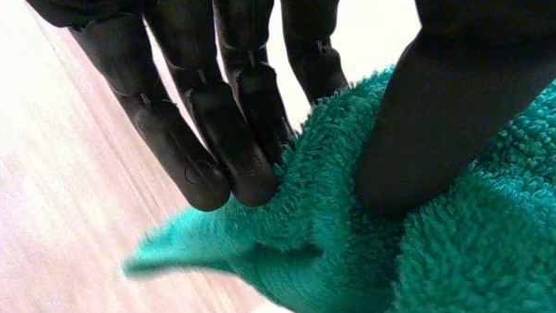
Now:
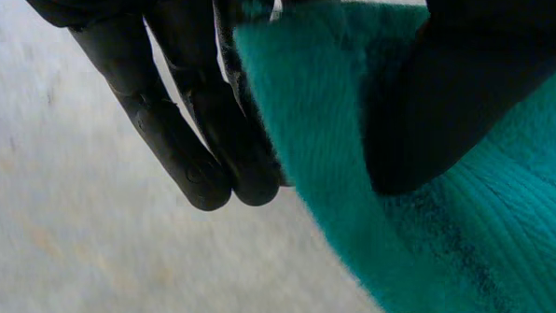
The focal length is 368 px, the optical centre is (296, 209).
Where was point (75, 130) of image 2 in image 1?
out of view
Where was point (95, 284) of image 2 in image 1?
out of view
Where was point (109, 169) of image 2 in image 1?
out of view
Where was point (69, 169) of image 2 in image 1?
out of view
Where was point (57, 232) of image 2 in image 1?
out of view
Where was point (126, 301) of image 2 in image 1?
out of view
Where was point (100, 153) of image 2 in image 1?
out of view
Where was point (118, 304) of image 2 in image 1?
out of view
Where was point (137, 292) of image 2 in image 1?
out of view
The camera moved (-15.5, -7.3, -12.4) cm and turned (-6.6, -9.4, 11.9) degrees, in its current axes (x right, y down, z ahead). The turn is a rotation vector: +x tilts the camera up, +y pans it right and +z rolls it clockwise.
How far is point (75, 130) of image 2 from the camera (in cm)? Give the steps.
In image 1: out of view, so can't triangulate
Estimated depth ≈ 65.1 cm
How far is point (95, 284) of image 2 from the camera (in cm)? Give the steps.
In image 1: out of view, so can't triangulate
Estimated depth ≈ 63.8 cm
